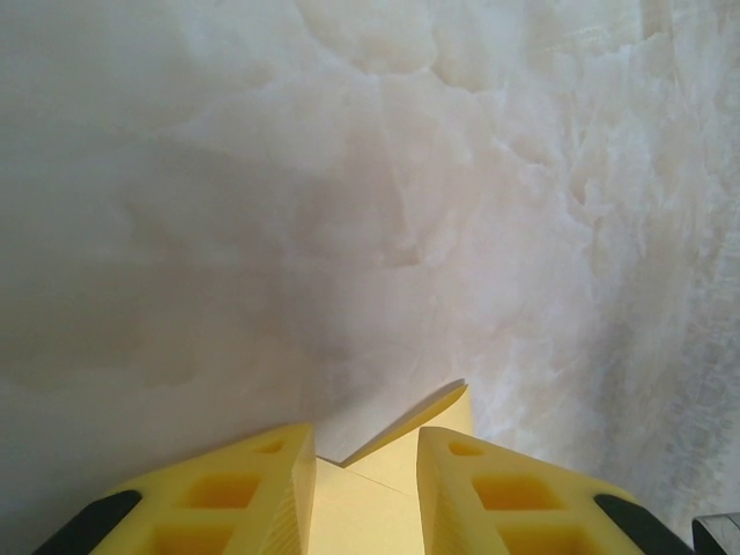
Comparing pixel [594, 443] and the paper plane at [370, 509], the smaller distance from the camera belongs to the paper plane at [370, 509].
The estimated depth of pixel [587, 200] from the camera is 16.3 centimeters.
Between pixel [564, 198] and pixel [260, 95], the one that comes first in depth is pixel [260, 95].
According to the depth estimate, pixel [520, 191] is 13.5 centimeters from the camera.
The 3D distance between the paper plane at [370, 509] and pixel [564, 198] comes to 11.4 centimeters.
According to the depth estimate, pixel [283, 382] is 9.0 centimeters from the camera.
